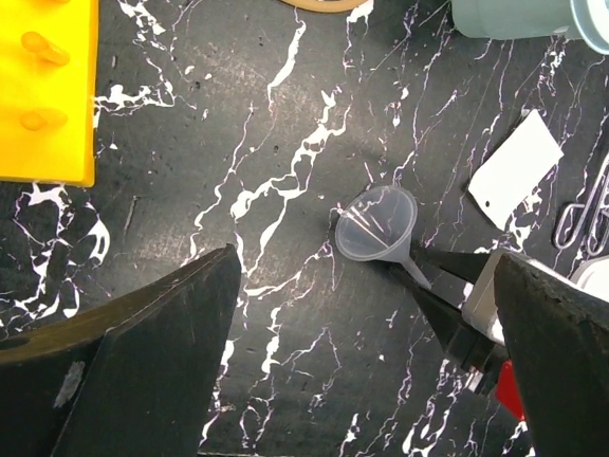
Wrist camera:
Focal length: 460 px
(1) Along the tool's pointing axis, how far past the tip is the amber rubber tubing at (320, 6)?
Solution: About 0.22 m.
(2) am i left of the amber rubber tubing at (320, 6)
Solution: Nope.
